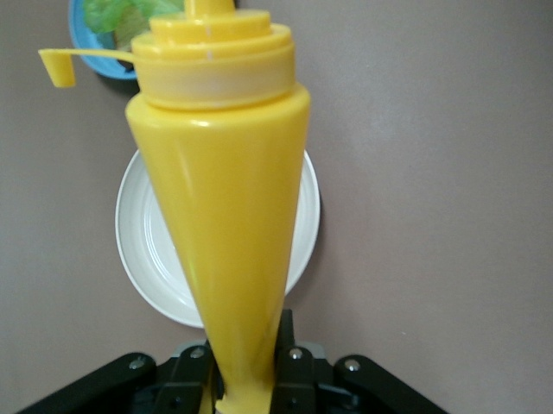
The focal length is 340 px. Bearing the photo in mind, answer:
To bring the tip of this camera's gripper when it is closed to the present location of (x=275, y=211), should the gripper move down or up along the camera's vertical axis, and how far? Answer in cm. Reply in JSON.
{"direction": "up", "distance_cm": 5.9}

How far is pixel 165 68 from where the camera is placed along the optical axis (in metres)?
0.067

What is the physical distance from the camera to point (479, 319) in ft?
0.785

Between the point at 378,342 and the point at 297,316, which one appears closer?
the point at 378,342

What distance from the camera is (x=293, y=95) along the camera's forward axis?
14.3 cm

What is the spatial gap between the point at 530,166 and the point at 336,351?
0.204 metres

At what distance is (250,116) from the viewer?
0.069 metres

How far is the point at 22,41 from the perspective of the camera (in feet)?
1.471

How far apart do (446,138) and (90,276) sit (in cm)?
36.6

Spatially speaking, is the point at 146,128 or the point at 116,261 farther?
the point at 116,261

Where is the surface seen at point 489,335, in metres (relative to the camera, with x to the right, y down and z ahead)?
(0.150, 0.090, 0.236)

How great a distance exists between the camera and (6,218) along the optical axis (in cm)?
40.0

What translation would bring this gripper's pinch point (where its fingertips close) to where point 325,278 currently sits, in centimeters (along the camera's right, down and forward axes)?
(4.9, -0.2, 11.4)

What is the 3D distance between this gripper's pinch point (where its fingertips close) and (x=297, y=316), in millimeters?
122

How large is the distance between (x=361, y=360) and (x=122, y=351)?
29.2 cm

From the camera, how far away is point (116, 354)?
1.064 feet

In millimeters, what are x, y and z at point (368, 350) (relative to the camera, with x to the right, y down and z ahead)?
(70, 110, 258)

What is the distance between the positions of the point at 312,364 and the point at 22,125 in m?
0.482

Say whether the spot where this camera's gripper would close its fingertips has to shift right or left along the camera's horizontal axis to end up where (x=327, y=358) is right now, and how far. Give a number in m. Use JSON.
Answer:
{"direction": "right", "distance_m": 0.050}

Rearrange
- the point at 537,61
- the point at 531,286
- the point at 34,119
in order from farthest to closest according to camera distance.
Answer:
the point at 34,119 → the point at 537,61 → the point at 531,286

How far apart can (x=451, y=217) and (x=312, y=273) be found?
11.8cm

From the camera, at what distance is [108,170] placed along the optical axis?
14.43 inches

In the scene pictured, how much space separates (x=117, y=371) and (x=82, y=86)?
402mm

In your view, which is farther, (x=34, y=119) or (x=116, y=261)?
(x=34, y=119)

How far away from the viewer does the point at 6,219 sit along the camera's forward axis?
400 millimetres

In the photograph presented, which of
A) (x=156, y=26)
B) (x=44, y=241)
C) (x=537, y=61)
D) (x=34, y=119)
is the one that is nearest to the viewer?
(x=156, y=26)

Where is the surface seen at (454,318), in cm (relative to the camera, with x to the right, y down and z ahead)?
(13.0, 8.1, 24.4)
